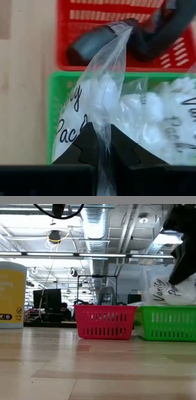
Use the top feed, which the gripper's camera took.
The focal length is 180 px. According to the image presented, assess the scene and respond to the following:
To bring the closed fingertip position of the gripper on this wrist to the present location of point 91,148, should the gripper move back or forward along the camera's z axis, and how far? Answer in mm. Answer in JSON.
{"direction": "back", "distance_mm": 38}

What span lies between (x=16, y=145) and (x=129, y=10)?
22.0 cm

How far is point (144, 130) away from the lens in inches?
6.28

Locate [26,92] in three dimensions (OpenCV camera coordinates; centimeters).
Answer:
(-8.7, -0.6, 20.7)

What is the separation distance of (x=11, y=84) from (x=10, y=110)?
0.109ft

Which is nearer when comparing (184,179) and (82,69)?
(184,179)

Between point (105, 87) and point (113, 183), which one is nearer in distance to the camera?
point (113, 183)

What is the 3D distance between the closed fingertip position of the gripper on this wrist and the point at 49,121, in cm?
5.5

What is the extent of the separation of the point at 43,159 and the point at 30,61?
0.121 metres

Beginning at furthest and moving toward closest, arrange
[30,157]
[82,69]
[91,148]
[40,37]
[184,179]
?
[40,37] → [30,157] → [82,69] → [91,148] → [184,179]

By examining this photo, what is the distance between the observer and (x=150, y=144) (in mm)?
157

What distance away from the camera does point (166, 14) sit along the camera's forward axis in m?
0.179

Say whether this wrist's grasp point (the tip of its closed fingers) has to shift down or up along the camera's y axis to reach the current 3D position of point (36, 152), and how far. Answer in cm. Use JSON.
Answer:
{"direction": "down", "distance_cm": 4.1}

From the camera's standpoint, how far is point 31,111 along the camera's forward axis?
0.201 meters

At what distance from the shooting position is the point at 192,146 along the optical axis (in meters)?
0.157

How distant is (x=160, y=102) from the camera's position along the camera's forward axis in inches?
6.74

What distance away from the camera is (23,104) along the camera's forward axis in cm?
20.2

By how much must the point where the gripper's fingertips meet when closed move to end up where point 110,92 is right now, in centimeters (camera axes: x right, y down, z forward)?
(0.7, -2.3, 0.3)

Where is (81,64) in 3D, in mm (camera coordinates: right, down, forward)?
(-18, -37, 191)

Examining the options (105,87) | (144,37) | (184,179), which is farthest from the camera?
(144,37)

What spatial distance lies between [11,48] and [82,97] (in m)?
0.160

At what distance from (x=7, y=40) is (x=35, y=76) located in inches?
2.49

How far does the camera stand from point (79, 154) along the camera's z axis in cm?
6.5

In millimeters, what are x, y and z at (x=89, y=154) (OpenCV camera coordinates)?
(-3, 21, 65)

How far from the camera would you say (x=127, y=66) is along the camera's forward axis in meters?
0.241

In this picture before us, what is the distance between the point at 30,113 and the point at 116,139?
14.7 cm

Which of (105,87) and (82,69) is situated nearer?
(105,87)
